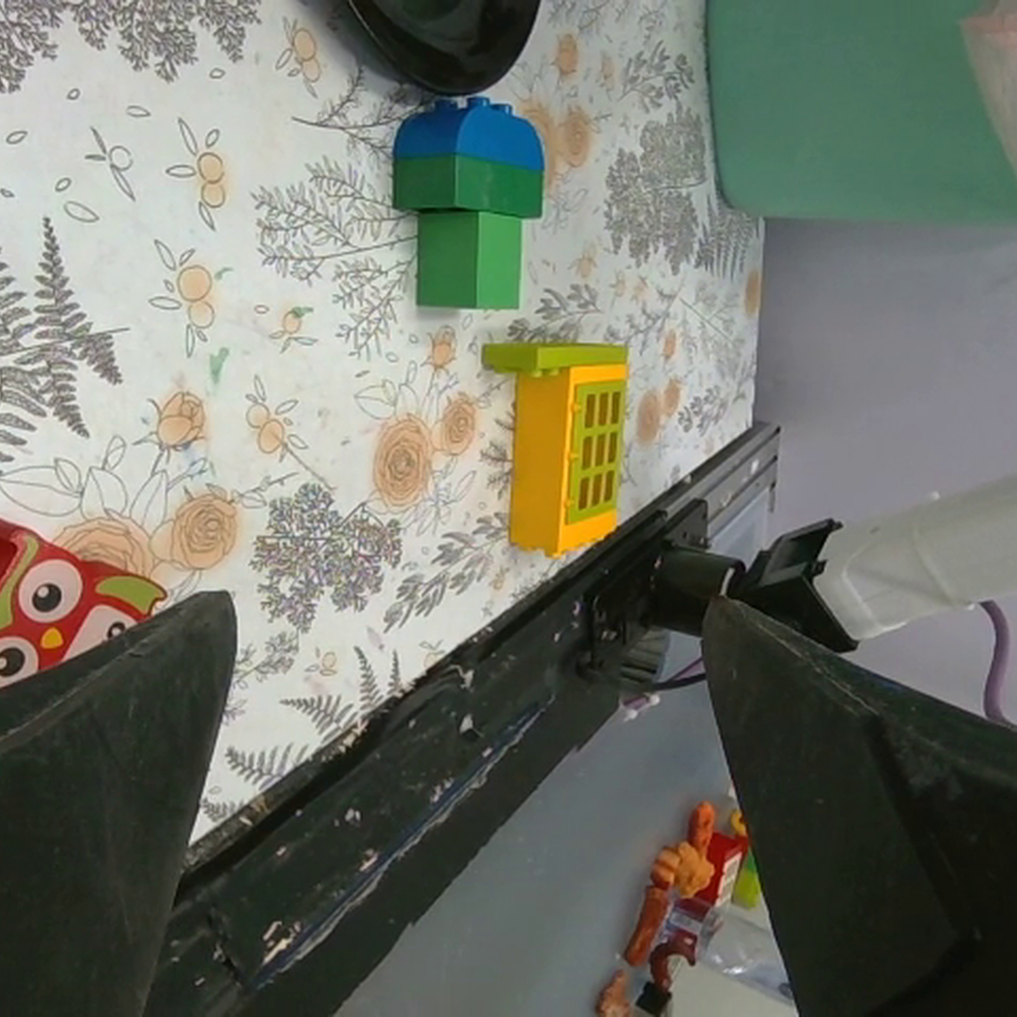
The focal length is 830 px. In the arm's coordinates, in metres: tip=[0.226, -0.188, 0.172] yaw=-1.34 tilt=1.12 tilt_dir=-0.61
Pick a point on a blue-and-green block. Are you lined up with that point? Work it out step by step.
Blue-and-green block: at (467, 248)
Spot straight below the gripper: (20, 509)
Offset right in the picture ≈ 0.173 m
Offset up in the picture ≈ 0.080 m
Picture right, in the arm's axes = (cos(yaw), sin(yaw)) = (cos(-1.34), sin(-1.34)) = (0.229, -0.973)
Picture up, in the arm's axes = (-sin(yaw), cos(yaw)) = (0.973, 0.229)
Move = offset right * picture right + offset up * picture up = 0.173 * (0.229, -0.973) + 0.080 * (0.973, 0.229) = (0.117, -0.150) m
Goal = tip + move = (0.226, -0.188) + (0.117, -0.150) = (0.343, -0.338) m
Length of the move = sqrt(0.117^2 + (-0.150)^2) = 0.190 m
Lined up (within 0.02 m)? 0.190 >= 0.02, so no
